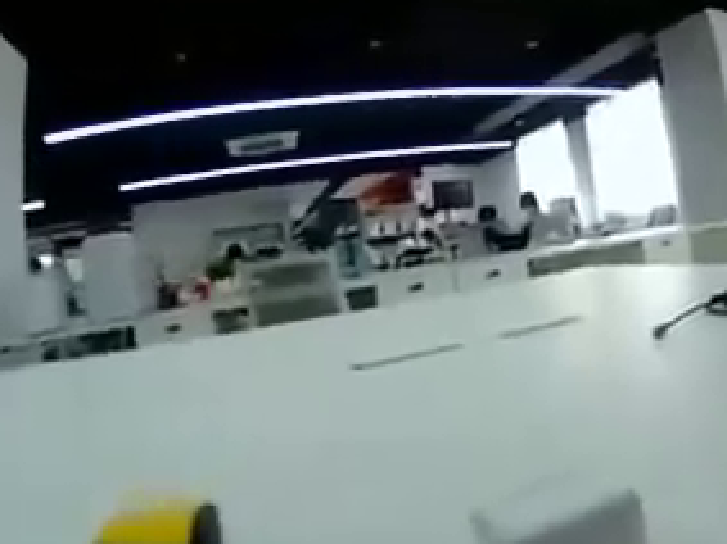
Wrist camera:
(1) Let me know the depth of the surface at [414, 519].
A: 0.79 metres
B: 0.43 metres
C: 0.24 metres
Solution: C
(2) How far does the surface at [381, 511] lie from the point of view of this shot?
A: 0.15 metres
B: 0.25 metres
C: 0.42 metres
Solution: B
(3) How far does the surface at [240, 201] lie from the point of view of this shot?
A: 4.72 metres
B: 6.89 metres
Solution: B
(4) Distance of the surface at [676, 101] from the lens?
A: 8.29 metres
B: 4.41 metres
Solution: B
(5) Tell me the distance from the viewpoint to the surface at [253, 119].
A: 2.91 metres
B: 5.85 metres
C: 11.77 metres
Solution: B
